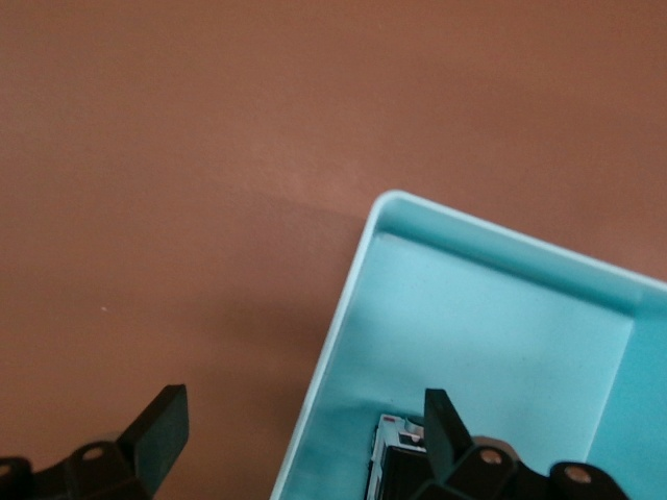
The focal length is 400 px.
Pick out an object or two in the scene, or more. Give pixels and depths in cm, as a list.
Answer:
- toy (398, 457): 27.2 cm

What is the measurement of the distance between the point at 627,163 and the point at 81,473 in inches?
15.76

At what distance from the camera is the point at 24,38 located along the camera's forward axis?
1.116 ft

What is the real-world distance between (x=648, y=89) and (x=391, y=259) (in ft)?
0.83

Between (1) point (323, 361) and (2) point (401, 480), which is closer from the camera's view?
(1) point (323, 361)

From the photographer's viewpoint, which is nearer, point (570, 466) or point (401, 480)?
point (570, 466)

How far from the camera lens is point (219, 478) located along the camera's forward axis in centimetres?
33.2

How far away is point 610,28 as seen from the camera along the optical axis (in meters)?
0.33

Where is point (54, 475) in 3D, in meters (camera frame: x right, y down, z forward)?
(-0.073, 0.058, 0.104)

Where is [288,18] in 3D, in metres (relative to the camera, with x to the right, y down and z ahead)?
(-0.040, -0.196, 0.335)

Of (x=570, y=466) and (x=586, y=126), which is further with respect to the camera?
(x=586, y=126)

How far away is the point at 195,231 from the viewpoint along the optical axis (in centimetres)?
33.5

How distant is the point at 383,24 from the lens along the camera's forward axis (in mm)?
334

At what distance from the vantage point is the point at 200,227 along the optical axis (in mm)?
335

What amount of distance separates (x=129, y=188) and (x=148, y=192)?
0.054 ft

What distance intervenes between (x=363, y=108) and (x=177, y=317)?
23.2 centimetres

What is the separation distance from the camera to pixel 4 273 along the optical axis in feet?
1.11

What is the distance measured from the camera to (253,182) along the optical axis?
335mm
